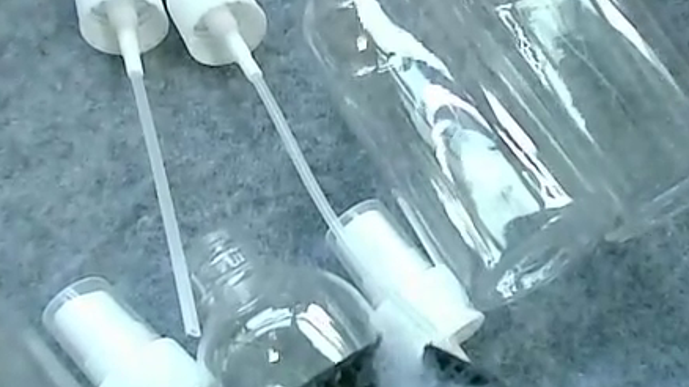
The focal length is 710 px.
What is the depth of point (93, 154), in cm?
20.1
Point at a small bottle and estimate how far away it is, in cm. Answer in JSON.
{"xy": [502, 206], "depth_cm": 19.2}
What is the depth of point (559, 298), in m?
0.188
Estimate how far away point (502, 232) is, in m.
0.189
